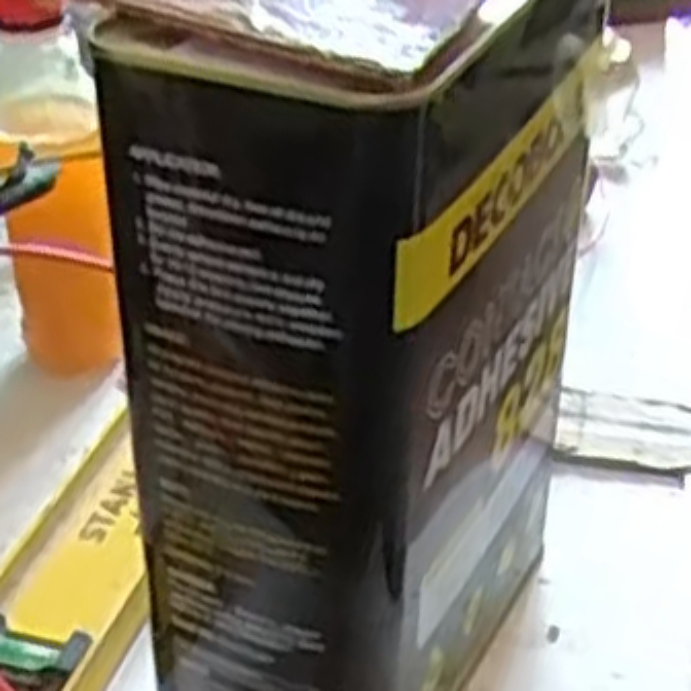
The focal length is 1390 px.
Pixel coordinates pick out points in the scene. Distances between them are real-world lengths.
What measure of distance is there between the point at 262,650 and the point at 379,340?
0.12m

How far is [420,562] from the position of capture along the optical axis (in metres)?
0.40

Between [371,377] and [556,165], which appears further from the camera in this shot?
[556,165]

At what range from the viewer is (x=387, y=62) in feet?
1.02

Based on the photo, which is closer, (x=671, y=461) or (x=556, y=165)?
(x=556, y=165)

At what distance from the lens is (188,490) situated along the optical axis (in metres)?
0.39

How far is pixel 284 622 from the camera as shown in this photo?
397 mm

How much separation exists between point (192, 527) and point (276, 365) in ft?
0.23

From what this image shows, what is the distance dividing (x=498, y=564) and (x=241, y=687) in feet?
0.34

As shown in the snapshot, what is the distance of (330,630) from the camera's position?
15.53 inches

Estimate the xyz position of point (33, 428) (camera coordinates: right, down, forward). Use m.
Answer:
(-0.138, 0.037, 0.614)

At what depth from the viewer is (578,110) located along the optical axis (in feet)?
1.40

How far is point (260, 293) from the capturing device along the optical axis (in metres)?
0.34

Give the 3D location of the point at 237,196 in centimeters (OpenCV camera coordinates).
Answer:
(-2.5, -3.4, 32.8)

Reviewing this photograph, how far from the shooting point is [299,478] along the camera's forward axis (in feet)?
1.20

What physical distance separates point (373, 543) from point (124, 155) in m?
0.12

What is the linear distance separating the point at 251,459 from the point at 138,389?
3.9 cm

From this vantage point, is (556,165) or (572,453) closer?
(556,165)

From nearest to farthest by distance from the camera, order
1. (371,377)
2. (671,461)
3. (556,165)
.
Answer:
(371,377), (556,165), (671,461)

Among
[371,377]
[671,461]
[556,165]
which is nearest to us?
[371,377]

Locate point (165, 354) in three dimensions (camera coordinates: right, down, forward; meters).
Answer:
(-0.047, 0.003, 0.364)

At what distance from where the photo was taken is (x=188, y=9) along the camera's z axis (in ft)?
1.11

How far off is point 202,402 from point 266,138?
80mm
